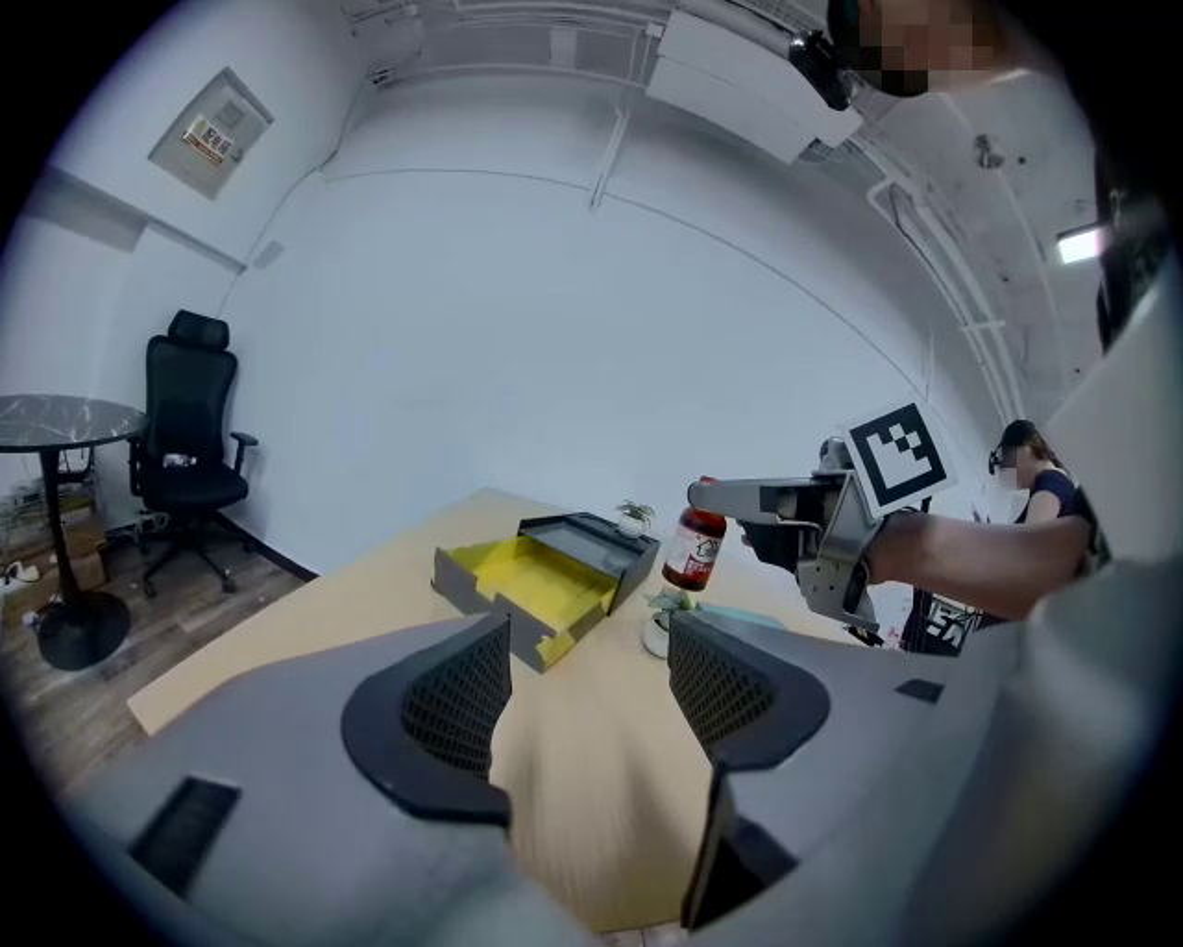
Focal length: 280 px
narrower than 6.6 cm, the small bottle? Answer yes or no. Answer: yes
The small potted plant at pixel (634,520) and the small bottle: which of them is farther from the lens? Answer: the small potted plant
